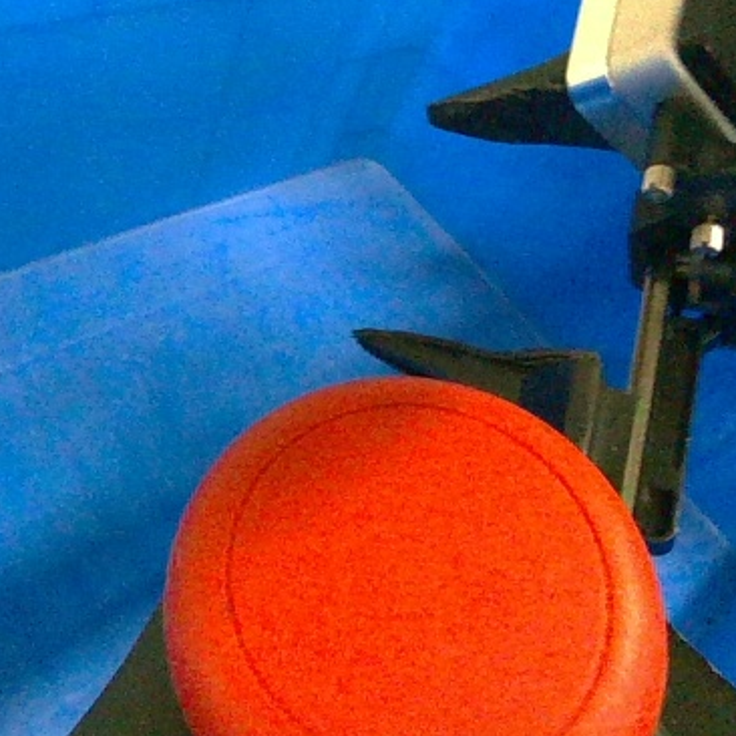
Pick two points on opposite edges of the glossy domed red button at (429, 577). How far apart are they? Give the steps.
True span ≈ 3.9 cm
Endpoints: (167, 577), (656, 577)
Span in the image = 656 - 167 = 489 px
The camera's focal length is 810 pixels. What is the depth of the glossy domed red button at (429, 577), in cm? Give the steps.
Depth = focal length · true span / span in the image = 810 · 3.9 / 489 = 6.5 cm
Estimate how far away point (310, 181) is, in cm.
45.7
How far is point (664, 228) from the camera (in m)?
0.207
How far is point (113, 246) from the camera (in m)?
0.390
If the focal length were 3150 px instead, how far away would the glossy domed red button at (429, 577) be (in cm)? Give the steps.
Depth = focal length · true span / span in the image = 3150 · 3.9 / 489 = 25.1 cm
